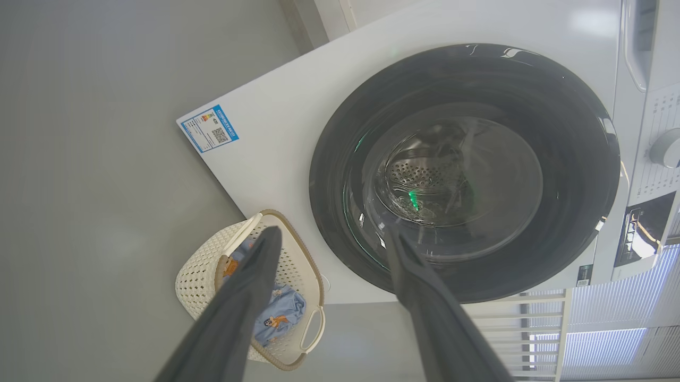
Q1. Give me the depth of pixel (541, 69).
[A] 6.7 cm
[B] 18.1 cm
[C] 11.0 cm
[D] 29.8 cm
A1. D

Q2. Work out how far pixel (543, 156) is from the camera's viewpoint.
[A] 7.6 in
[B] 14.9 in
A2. B

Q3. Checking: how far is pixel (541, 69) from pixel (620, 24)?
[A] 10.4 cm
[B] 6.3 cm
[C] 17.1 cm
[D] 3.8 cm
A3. A

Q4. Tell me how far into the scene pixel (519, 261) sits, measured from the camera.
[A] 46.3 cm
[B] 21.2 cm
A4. A

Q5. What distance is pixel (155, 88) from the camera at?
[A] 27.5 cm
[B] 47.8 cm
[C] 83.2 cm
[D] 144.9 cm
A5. B

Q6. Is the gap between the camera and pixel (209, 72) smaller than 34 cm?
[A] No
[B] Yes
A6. A

